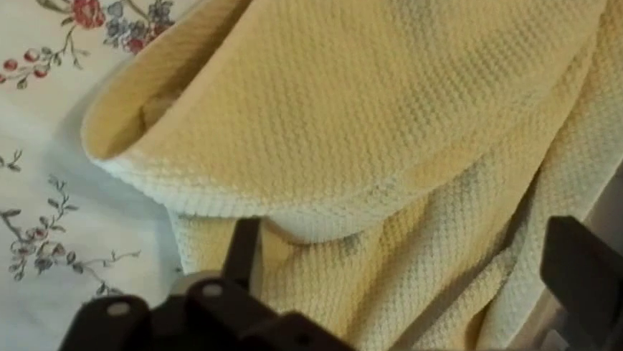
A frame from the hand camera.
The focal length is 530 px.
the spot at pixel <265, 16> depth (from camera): 0.214 m
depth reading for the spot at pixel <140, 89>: 0.226 m
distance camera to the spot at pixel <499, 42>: 0.232 m
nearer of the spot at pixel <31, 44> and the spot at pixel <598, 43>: the spot at pixel <31, 44>
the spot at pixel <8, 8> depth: 0.220 m
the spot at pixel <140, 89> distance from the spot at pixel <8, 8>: 0.063 m
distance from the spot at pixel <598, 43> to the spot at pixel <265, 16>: 0.170 m
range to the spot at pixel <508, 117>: 0.247 m
